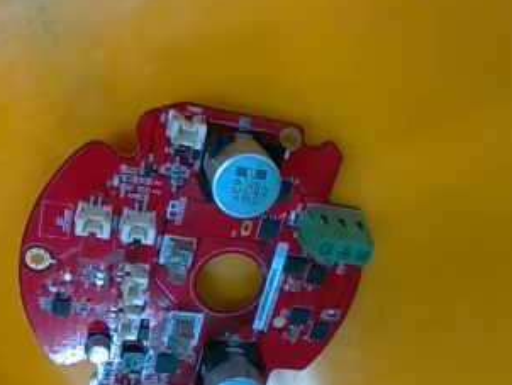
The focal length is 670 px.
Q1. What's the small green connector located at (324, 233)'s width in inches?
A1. 0.8

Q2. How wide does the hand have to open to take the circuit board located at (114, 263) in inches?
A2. 3.3

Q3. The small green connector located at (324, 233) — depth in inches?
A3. 6.5

